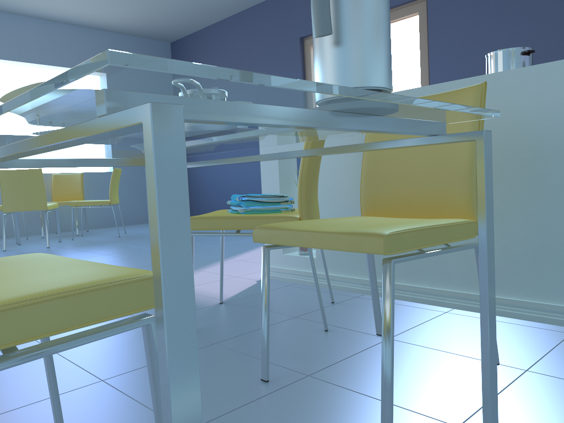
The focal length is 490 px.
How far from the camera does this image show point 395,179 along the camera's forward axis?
4.36ft

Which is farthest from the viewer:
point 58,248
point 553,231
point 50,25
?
point 50,25

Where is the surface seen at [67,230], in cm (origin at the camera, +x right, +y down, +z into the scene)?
(-260, 23, 592)

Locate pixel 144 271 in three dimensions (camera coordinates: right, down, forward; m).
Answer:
(-0.17, 0.07, 0.60)

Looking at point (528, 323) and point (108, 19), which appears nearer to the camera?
point (528, 323)

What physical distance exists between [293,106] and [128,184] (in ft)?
20.3

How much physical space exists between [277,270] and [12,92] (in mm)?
1853

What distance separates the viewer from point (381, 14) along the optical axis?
0.70 metres

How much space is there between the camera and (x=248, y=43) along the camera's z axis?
570 cm

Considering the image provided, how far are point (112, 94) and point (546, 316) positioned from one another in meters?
1.51

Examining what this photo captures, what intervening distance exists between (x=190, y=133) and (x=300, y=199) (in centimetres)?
71

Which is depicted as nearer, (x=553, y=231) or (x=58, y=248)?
(x=553, y=231)

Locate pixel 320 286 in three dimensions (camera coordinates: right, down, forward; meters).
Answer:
(0.17, 0.34, 2.19)

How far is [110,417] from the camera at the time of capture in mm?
1042

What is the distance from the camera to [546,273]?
152cm

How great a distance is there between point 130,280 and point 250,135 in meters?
0.49

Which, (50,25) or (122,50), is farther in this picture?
(122,50)

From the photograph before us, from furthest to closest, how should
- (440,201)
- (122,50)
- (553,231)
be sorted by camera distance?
(122,50) > (553,231) > (440,201)

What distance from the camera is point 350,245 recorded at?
95 cm

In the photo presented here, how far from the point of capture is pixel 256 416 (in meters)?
1.01

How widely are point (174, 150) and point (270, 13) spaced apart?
5.43 metres

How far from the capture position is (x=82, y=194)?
224 inches

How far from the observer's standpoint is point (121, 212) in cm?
640
